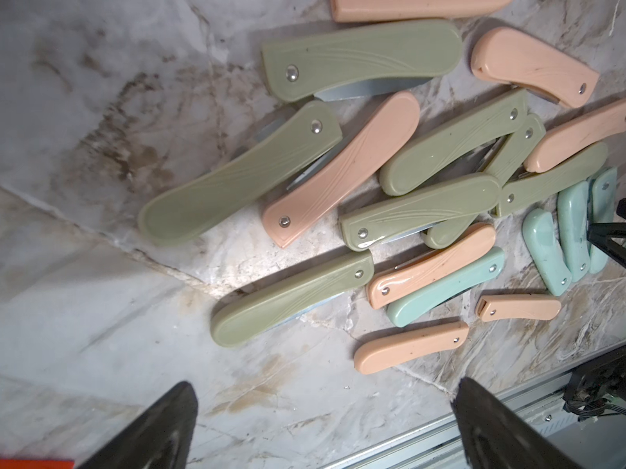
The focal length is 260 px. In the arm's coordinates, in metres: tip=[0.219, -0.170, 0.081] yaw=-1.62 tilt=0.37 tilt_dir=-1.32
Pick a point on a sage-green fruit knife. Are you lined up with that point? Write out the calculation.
Sage-green fruit knife: pixel (276, 303)
Where the gripper would land: (288, 302)
Gap right in the picture ≈ -0.007 m
Gap up in the picture ≈ 0.001 m
Picture right, in the arm's axes = (cos(yaw), sin(yaw)) = (cos(-1.62), sin(-1.62)) = (-0.049, -0.999)
Picture up, in the arm's axes = (-sin(yaw), cos(yaw)) = (0.999, -0.049)
Move = gap right × picture right + gap up × picture up = -0.007 × (-0.049, -0.999) + 0.001 × (0.999, -0.049) = (0.001, 0.007) m
Target = tip + move = (0.219, -0.170) + (0.001, 0.007) = (0.220, -0.163) m
Length of the move = √(0.001² + 0.007²) = 0.007 m
Lined up (within 0.02 m)? 0.007 < 0.02, so yes
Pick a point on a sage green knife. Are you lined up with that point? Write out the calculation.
Sage green knife: pixel (195, 206)
Where the gripper would land: (288, 302)
Gap right in the picture ≈ -0.039 m
Gap up in the picture ≈ 0.055 m
Picture right, in the arm's axes = (cos(yaw), sin(yaw)) = (cos(-1.62), sin(-1.62)) = (-0.049, -0.999)
Picture up, in the arm's axes = (-sin(yaw), cos(yaw)) = (0.999, -0.049)
Move = gap right × picture right + gap up × picture up = -0.039 × (-0.049, -0.999) + 0.055 × (0.999, -0.049) = (0.057, 0.036) m
Target = tip + move = (0.219, -0.170) + (0.057, 0.036) = (0.276, -0.134) m
Length of the move = √(0.057² + 0.036²) = 0.067 m
Lined up (within 0.02 m)? 0.067 ≥ 0.02, so no
